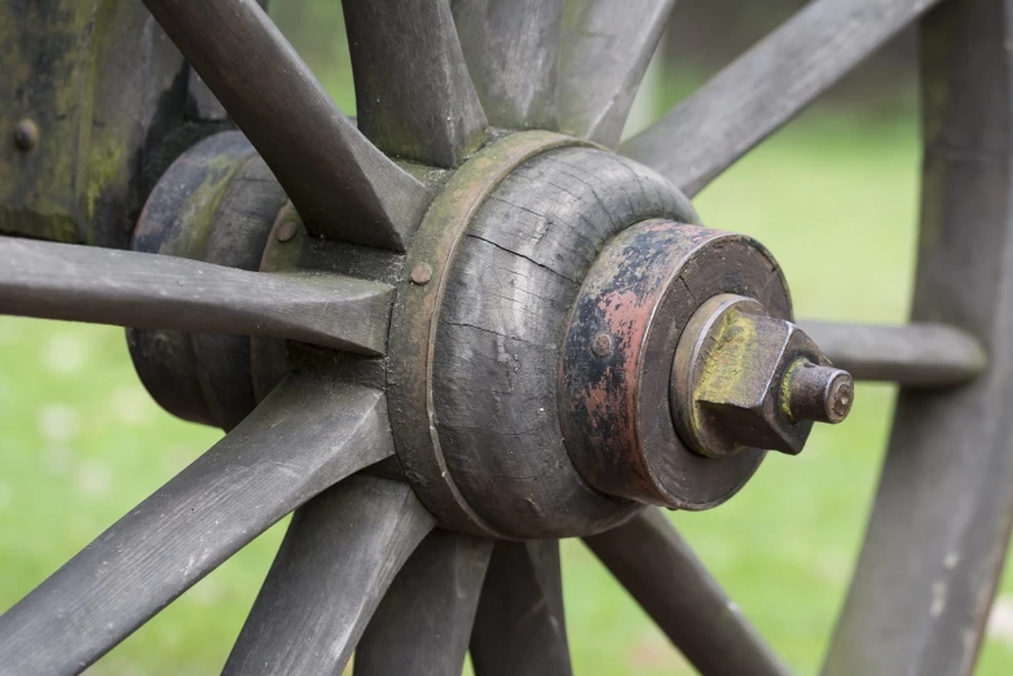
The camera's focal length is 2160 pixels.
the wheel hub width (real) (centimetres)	19
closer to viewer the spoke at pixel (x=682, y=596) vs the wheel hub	wheel hub
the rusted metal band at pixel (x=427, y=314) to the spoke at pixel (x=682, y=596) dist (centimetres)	31
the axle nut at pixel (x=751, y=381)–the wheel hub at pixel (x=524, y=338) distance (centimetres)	11
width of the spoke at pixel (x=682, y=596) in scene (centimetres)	4
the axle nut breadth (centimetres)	7
